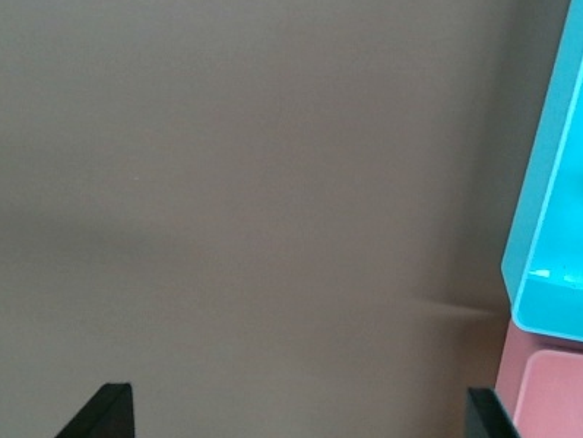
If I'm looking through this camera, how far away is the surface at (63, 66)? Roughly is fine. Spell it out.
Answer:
Fifty-four centimetres
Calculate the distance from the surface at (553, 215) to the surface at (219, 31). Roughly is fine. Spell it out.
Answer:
Thirty-five centimetres
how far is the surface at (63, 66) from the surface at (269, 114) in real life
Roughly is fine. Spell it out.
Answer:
Twenty centimetres
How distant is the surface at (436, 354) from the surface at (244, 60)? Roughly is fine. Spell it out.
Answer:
Thirty-four centimetres
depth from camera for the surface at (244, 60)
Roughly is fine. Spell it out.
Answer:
Fifty-two centimetres
